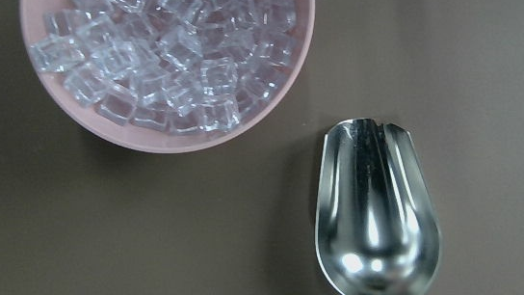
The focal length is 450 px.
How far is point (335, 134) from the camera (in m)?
0.373
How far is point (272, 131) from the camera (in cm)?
39.1
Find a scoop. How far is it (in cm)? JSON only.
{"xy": [378, 239], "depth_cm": 36.3}
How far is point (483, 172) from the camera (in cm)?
38.7
